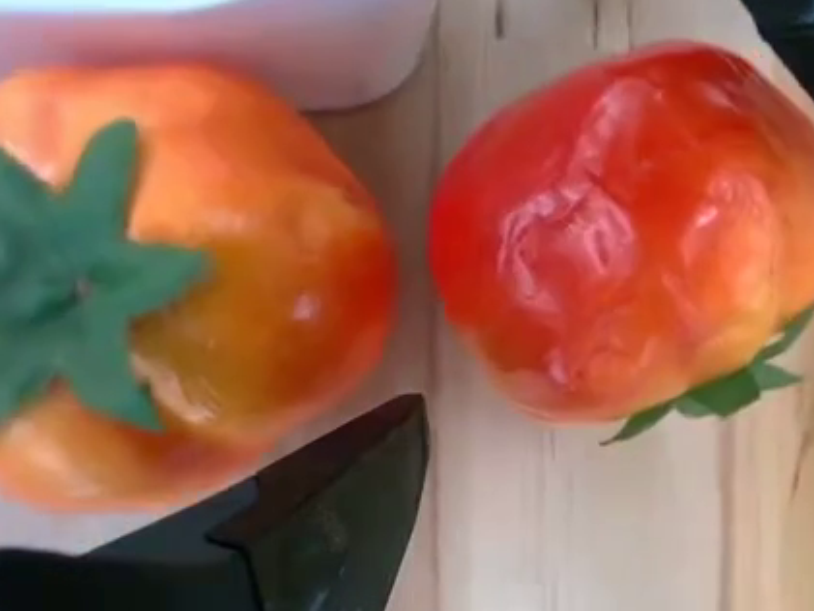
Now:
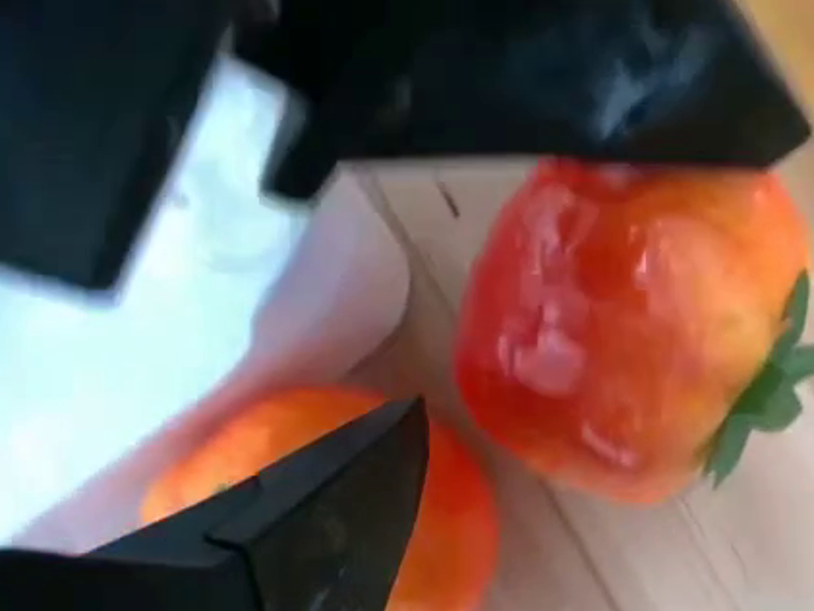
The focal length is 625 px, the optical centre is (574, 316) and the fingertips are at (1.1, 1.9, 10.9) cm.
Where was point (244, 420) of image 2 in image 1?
[181, 69]
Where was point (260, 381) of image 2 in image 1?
[219, 42]
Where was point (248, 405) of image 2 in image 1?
[191, 58]
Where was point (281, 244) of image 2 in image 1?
out of view
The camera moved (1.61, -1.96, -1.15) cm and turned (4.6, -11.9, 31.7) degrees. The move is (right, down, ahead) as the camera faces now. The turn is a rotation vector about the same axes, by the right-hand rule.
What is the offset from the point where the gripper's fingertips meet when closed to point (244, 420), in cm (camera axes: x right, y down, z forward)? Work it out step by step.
Same point in image 1: (181, 69)
Lens distortion: small
Corrected for the turn = (181, 69) rotated by (-4.6, 11.9, -31.7) degrees = (295, 326)
Shift in y = 326 - 420 = -94 px
Pixels from centre = 326 - 316 = 10 px
Depth = (focal length * move down - pixels from centre * move ahead) / shift = (625 * (-1.96) - 10 * (-1.15)) / (-94) = (-1225 - (-11.5)) / (-94) = -1213.5 / (-94) = 12.9 cm
Right of the camera = (x - centre x) * depth / focal length = (244 - 574) * 12.9 / 625 = -6.8 cm
Down from the camera = (y - centre y) * depth / focal length = (420 - 316) * 12.9 / 625 = 2.1 cm
From the fingertips = (right, down, depth) - fingertips = (-6.8, 2.1, 12.9) - (1.1, 1.9, 10.9) = (-7.9, 0.2, 2.0) cm
Would closing now pinch that exact spot? no
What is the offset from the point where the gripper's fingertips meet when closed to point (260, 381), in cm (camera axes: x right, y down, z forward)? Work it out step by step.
Same point in image 1: (219, 42)
Lens distortion: small
Corrected for the turn = (219, 42) rotated by (-4.6, 11.9, -31.7) degrees = (309, 288)
Shift in y = 288 - 381 = -93 px
Pixels from centre = 288 - 316 = -28 px
Depth = (focal length * move down - pixels from centre * move ahead) / shift = (625 * (-1.96) - (-28) * (-1.15)) / (-93) = (-1225 - 32.2) / (-93) = -1257.2 / (-93) = 13.5 cm
Right of the camera = (x - centre x) * depth / focal length = (260 - 574) * 13.5 / 625 = -6.8 cm
Down from the camera = (y - centre y) * depth / focal length = (381 - 316) * 13.5 / 625 = 1.4 cm
From the fingertips = (right, down, depth) - fingertips = (-6.8, 1.4, 13.5) - (1.1, 1.9, 10.9) = (-7.9, -0.5, 2.6) cm
Would closing now pinch that exact spot? no
